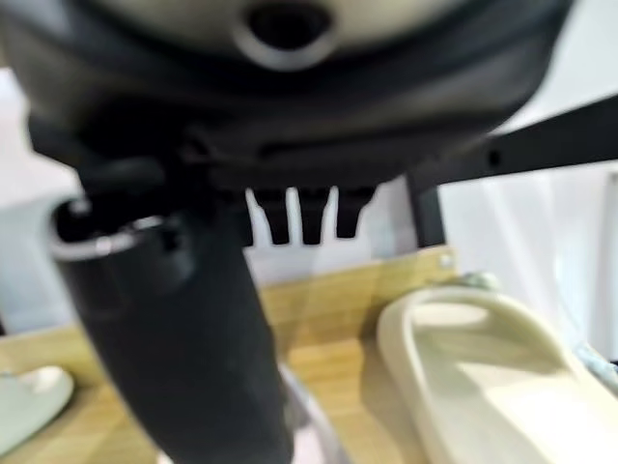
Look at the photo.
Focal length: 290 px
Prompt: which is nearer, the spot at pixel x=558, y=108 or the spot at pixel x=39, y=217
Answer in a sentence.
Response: The closer one is the spot at pixel x=558, y=108.

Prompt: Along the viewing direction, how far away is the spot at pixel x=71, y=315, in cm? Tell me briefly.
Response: 36.6 cm or so.

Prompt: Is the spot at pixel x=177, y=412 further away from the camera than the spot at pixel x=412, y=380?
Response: No

